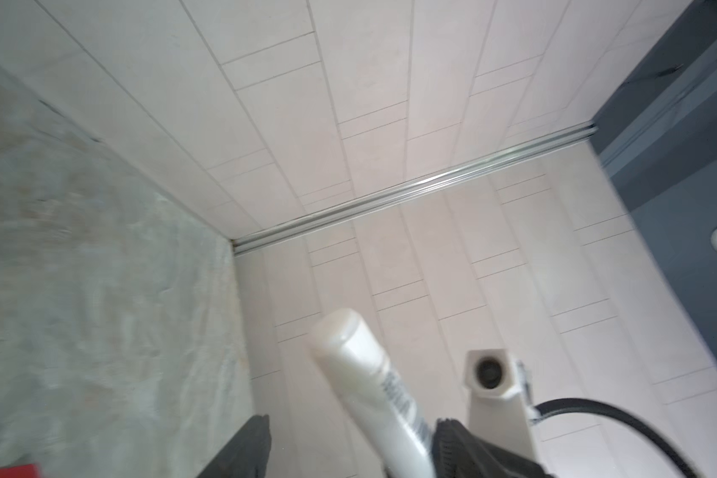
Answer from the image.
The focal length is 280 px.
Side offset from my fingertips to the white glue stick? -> It's 0.015 m right.
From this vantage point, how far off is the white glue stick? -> About 0.102 m from the camera.
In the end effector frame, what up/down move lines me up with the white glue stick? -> Just 0.009 m down.
